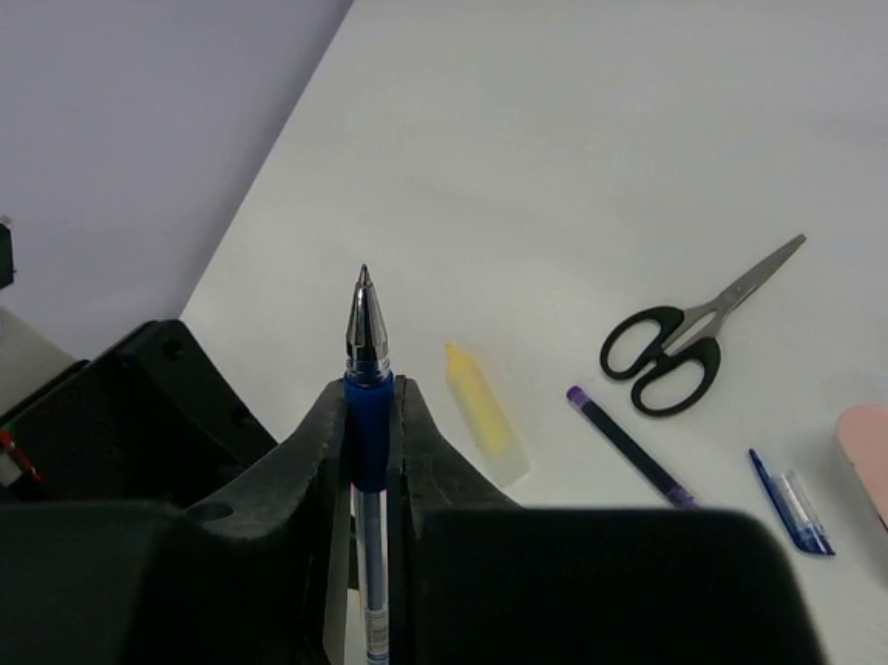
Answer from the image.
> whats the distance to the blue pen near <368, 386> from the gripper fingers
approximately 2.2 centimeters
